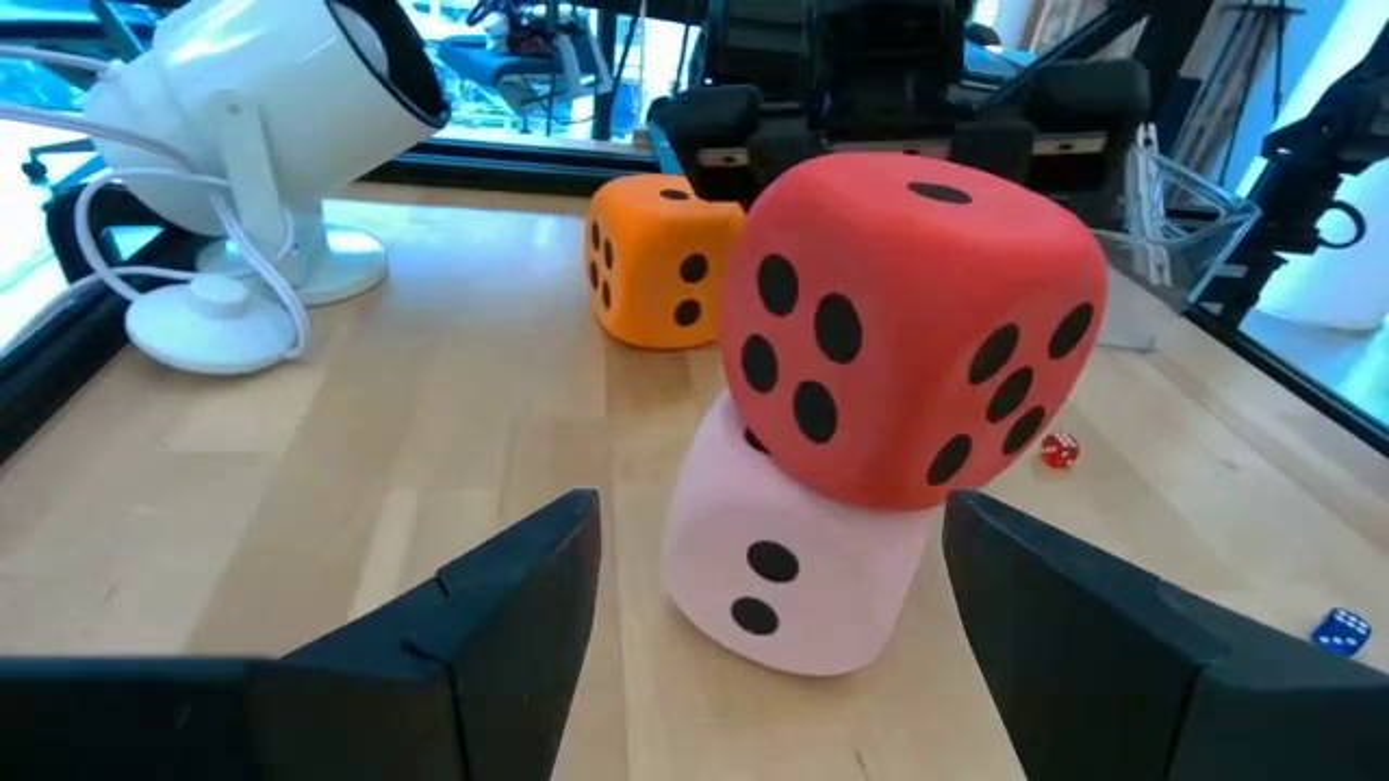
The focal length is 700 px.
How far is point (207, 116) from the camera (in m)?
0.35
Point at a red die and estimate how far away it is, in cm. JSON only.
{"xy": [914, 289], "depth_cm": 14.4}
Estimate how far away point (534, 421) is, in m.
0.35
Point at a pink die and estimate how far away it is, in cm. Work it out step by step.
Pixel: (793, 562)
Endpoints: (675, 492), (897, 616)
Size in pixels = √((897 − 675)² + (616 − 492)²) = 254 px
True size ≈ 8.1 cm
Distance = focal length × true size / size in pixels = 700 × 8.1 / 254 = 22.3 cm
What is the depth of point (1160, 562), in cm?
32.0
